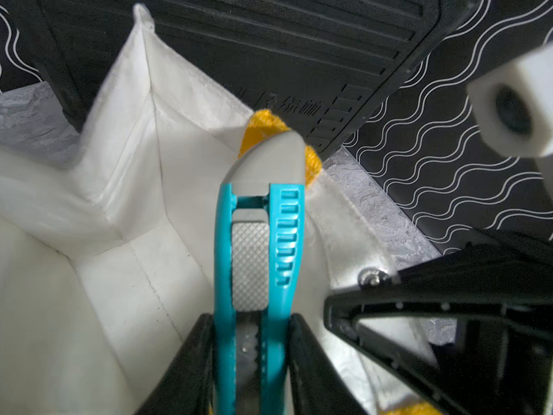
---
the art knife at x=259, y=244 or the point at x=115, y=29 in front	the art knife at x=259, y=244
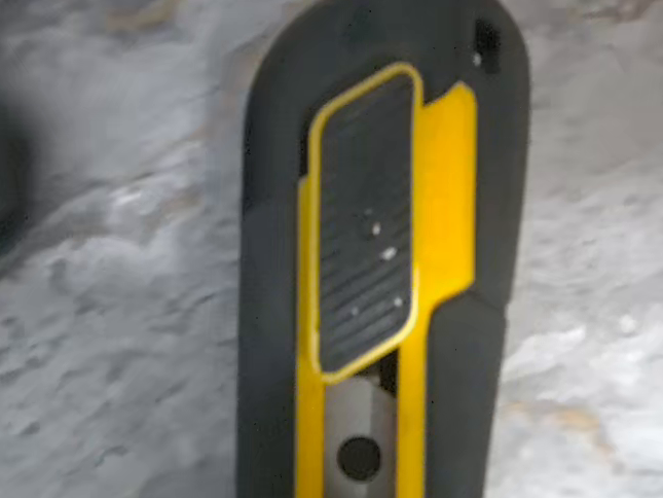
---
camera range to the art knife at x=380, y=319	74 millimeters
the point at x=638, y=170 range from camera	104 millimeters
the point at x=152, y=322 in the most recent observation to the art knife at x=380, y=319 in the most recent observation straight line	41 millimeters
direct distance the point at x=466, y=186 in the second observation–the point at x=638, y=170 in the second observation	42 millimeters
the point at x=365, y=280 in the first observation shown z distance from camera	109 millimeters
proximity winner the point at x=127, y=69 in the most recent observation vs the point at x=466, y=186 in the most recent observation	the point at x=466, y=186 in the most recent observation
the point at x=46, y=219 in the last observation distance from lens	101 millimeters
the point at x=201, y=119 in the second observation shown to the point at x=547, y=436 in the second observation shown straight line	67 millimeters
